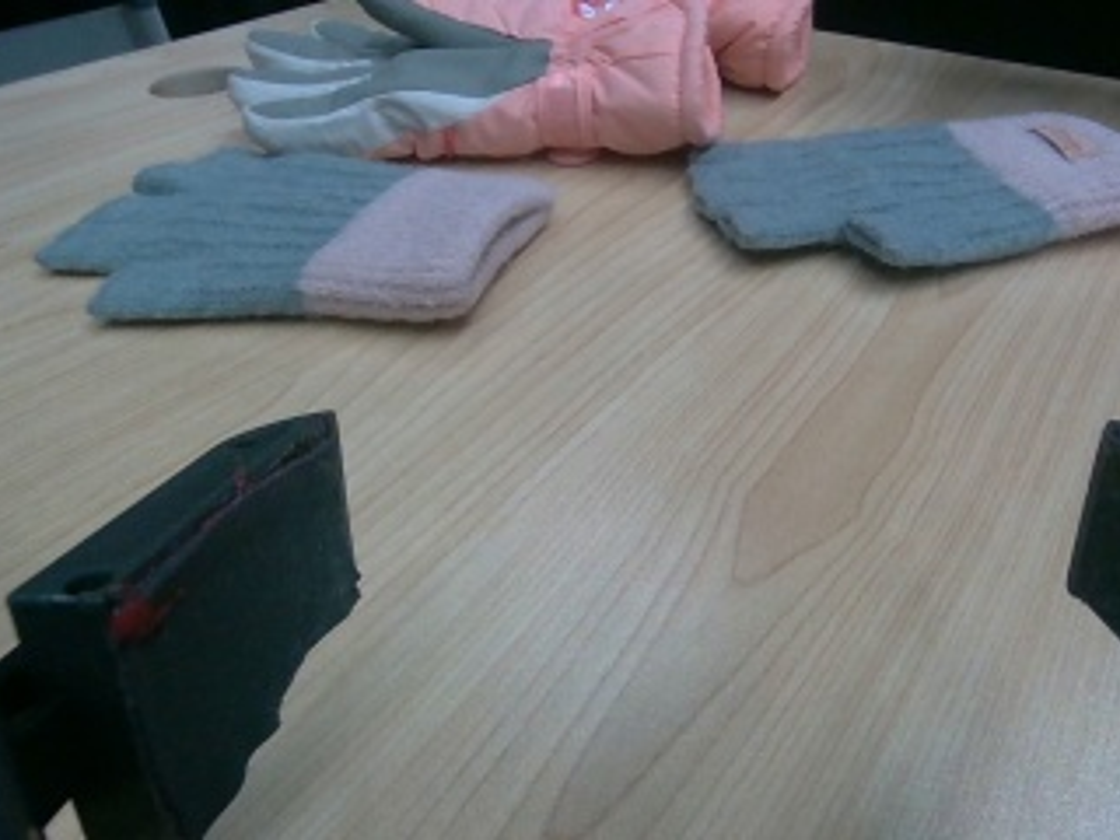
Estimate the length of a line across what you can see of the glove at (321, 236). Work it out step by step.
Physical size ~ 15.8 cm
Edges: (61, 236), (533, 236)
Size in the image = 533 - 61 = 472 px
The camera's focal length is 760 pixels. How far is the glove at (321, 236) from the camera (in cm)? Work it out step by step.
Depth = focal length * physical size / size in the image = 760 * 15.8 / 472 = 25.4 cm
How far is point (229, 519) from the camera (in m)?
0.068
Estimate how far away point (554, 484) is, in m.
0.174
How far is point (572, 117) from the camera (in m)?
0.287
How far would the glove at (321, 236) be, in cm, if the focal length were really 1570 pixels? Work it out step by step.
Depth = focal length * physical size / size in the image = 1570 * 15.8 / 472 = 52.6 cm
